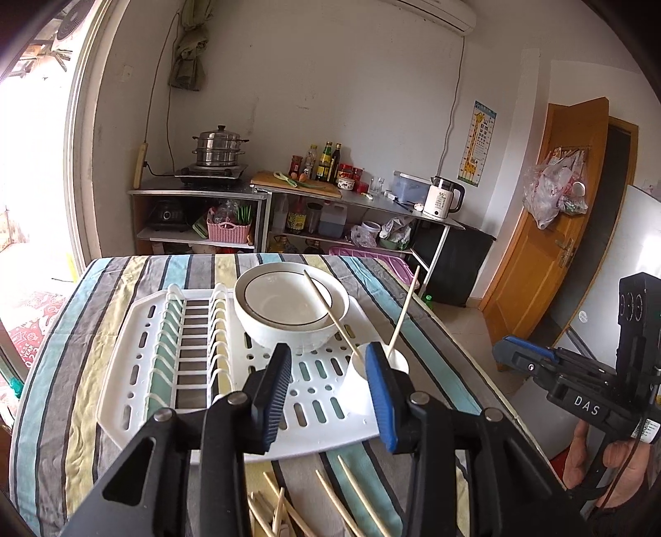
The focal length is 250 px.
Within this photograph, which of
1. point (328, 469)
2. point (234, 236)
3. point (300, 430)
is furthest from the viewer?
point (234, 236)

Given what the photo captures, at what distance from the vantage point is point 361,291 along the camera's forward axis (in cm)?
52.9

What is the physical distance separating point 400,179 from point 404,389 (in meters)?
1.576

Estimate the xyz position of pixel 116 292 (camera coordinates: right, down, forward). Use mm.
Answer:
(-386, 15, 350)

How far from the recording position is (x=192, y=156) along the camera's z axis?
1.294 m

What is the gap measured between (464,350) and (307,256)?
406 millimetres

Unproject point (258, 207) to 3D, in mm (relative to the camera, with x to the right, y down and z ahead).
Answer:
(-317, -356, 1125)

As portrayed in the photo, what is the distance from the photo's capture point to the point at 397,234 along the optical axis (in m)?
1.648

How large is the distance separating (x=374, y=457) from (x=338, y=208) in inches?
56.70

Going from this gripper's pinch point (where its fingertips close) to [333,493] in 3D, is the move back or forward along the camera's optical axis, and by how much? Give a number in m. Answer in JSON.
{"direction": "forward", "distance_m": 0.057}

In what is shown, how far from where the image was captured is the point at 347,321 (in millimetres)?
422

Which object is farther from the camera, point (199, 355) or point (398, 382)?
point (199, 355)

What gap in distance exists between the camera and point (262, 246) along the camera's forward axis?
1.272 metres

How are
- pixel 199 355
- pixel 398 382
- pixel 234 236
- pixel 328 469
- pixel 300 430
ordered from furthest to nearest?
pixel 234 236
pixel 199 355
pixel 300 430
pixel 328 469
pixel 398 382

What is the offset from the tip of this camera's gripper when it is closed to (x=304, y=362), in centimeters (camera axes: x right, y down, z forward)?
(-3.0, 7.2, 20.4)

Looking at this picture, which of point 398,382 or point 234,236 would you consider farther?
point 234,236

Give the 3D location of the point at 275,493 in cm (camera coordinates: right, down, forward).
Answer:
(-4.9, 20.2, 17.9)

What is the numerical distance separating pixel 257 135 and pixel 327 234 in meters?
0.783

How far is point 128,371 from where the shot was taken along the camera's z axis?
23.5 centimetres

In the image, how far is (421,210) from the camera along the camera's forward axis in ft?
4.466

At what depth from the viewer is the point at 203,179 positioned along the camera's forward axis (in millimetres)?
1021

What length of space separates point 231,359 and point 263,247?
1040 millimetres

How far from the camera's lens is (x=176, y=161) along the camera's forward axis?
1281mm

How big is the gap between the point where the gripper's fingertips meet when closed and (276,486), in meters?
0.178

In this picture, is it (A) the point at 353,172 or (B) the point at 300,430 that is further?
(A) the point at 353,172

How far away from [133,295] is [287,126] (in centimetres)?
138.7

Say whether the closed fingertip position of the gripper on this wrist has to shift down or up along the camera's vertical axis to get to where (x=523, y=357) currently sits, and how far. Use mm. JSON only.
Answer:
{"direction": "down", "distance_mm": 22}
